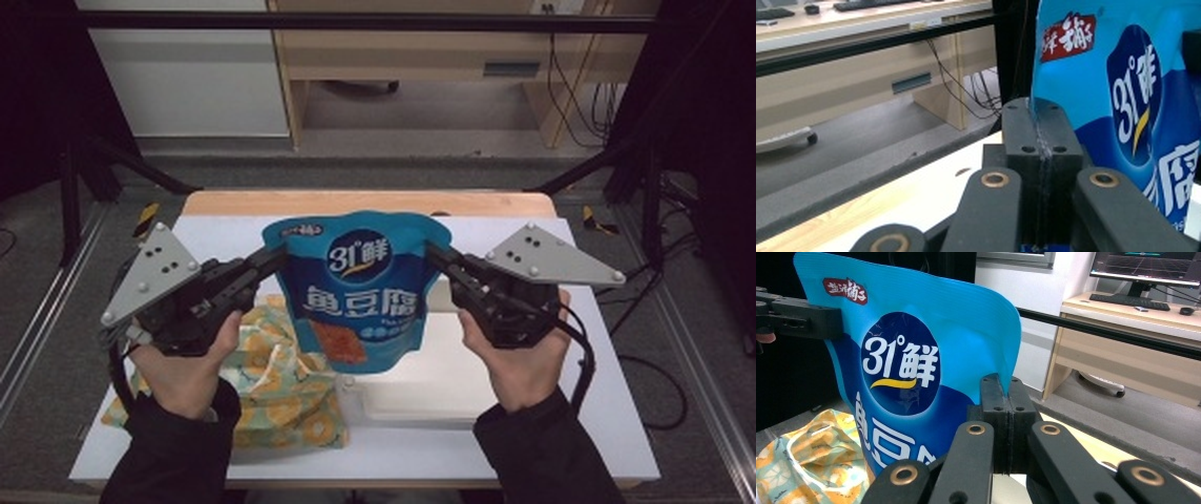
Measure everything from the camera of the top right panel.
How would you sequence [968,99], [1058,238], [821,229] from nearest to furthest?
[1058,238] → [821,229] → [968,99]

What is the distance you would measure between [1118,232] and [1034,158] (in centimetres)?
2.8

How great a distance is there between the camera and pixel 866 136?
77.45 inches

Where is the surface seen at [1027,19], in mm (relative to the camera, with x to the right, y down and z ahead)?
(221, -482, 1481)

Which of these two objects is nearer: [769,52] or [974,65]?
[769,52]

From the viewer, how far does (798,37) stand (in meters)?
1.243

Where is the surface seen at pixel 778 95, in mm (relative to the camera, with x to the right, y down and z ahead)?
(-781, -123, 1343)

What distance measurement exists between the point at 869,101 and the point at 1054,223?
1.597 meters

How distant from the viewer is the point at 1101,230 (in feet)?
0.201

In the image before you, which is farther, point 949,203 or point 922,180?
point 922,180

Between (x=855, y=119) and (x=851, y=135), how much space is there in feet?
0.666

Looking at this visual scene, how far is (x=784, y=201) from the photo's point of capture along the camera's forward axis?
1.523 m

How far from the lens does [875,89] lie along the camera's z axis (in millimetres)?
1580

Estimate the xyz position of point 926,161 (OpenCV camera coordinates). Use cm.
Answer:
(-25.8, 17.7, 172.3)

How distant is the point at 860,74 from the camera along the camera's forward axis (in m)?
1.512

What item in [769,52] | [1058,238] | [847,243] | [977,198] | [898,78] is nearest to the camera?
[977,198]

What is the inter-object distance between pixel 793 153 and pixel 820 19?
0.812 metres

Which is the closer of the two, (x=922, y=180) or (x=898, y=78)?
(x=922, y=180)

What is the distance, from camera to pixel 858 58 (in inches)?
58.15

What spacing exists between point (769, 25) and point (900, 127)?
90.7 centimetres

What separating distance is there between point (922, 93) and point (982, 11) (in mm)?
731

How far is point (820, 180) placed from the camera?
5.391 feet

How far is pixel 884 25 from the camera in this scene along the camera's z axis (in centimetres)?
143.2
